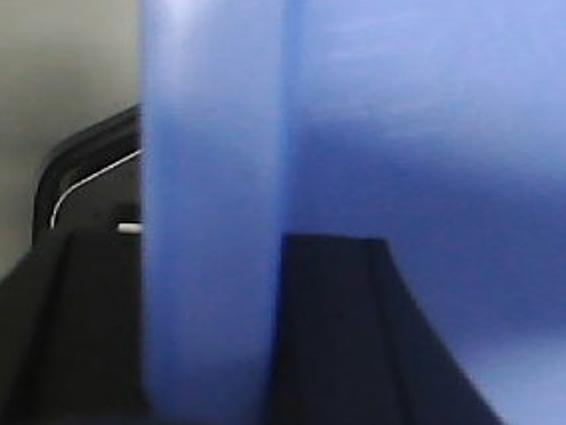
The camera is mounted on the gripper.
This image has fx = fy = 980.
- I want to know how far the blue tray near column 539, row 54 is from the camera.
a. 64 millimeters
b. 125 millimeters
- b.
- How far away does the spot at pixel column 176, row 186 sit from the point where this was shot?
a. 186 millimeters
b. 92 millimeters
- b.
- The spot at pixel column 220, row 268 closer than 210 millimeters to the lens?
a. No
b. Yes
- b.
- Determine whether the spot at pixel column 248, row 148 is positioned farther from the camera than the spot at pixel column 515, row 26.
a. Yes
b. No
- b.
- How much more depth does the spot at pixel column 529, row 338 have than the spot at pixel column 270, row 194?
a. 233 millimeters
b. 140 millimeters
c. 84 millimeters
d. 50 millimeters
- d.
- How much is the distance from the spot at pixel column 515, row 26 to the spot at pixel column 441, row 258?
a. 70 millimeters
b. 33 millimeters
- b.
- the depth at the spot at pixel column 441, row 258?
a. 137 millimeters
b. 32 millimeters
c. 52 millimeters
d. 85 millimeters
- a.
